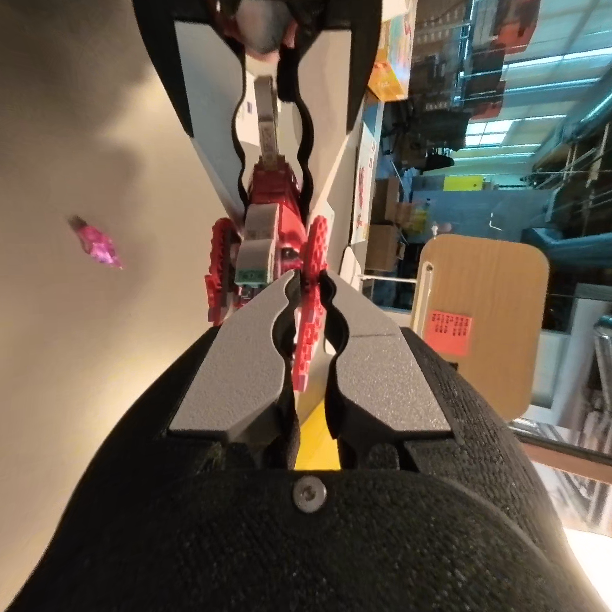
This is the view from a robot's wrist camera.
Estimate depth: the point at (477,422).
66 millimetres
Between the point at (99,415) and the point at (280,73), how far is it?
223 millimetres
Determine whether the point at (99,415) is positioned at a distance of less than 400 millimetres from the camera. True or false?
True
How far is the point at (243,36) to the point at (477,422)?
187 millimetres
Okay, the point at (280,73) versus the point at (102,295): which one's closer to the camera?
The point at (280,73)
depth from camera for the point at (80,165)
151 millimetres
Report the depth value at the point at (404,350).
86 millimetres
